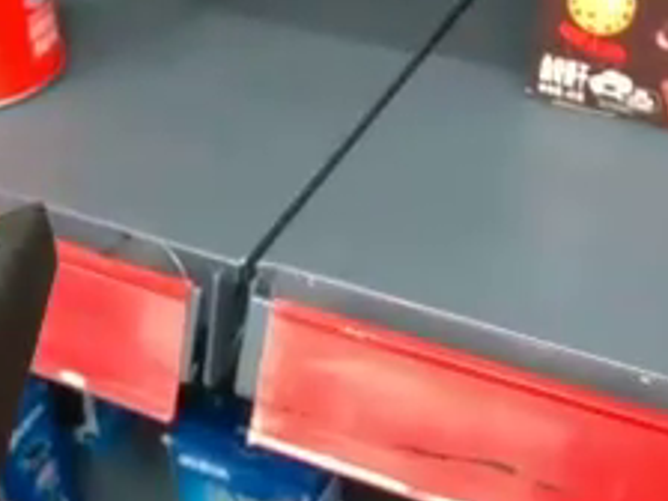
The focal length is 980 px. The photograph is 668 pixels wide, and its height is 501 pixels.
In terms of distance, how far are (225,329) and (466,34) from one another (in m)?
0.164

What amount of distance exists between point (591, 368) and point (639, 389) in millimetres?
12

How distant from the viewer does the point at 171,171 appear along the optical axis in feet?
0.978

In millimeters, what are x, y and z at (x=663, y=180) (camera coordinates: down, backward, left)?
(-21, -290, -98)

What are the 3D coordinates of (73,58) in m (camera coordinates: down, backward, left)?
(-0.068, -0.352, 0.092)

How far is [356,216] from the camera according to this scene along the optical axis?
279 mm

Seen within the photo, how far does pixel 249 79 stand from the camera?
34.1 cm

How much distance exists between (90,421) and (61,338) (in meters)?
0.420

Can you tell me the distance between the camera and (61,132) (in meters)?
0.315

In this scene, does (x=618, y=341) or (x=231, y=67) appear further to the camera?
(x=231, y=67)

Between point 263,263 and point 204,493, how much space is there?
0.365 m

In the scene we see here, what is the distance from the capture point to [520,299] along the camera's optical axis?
248 millimetres

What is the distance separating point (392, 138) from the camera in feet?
1.019

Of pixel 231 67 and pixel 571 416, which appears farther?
pixel 231 67

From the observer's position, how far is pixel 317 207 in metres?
0.282

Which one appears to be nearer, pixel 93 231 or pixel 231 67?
pixel 93 231

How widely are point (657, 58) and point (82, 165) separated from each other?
176 mm

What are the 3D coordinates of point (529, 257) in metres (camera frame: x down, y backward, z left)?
(0.002, -0.262, -0.052)

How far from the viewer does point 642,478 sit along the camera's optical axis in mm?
226

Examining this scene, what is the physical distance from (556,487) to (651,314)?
4.9 centimetres

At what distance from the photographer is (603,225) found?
10.75 inches
